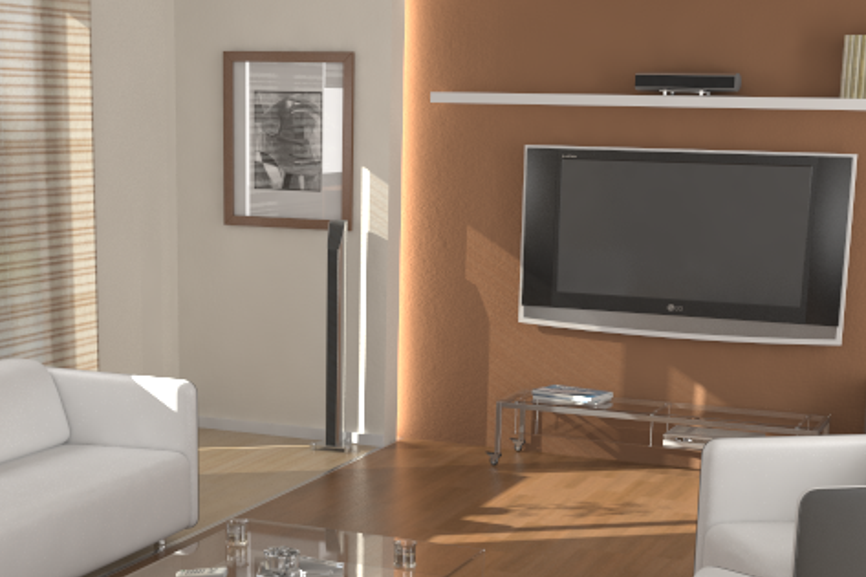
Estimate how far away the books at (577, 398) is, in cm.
802.9
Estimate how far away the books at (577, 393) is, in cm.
802.6
